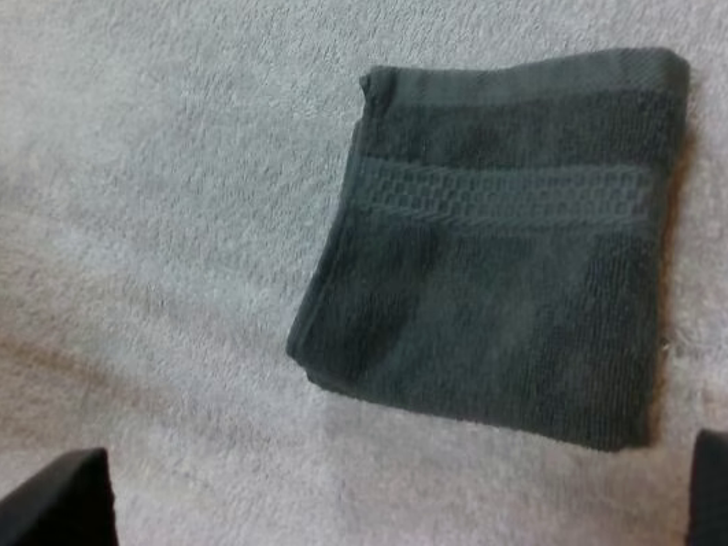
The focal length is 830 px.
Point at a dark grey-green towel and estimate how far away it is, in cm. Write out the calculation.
Pixel: (484, 288)
Edge pixels: (465, 418), (505, 70)
Span in the image = √((505 - 465)² + (418 - 70)²) = 350 px
Real span ≈ 16.1 cm
Depth = focal length · real span / span in the image = 830 · 16.1 / 350 = 38.2 cm
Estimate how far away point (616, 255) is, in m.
0.34
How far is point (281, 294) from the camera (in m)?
0.41
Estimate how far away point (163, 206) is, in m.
0.46
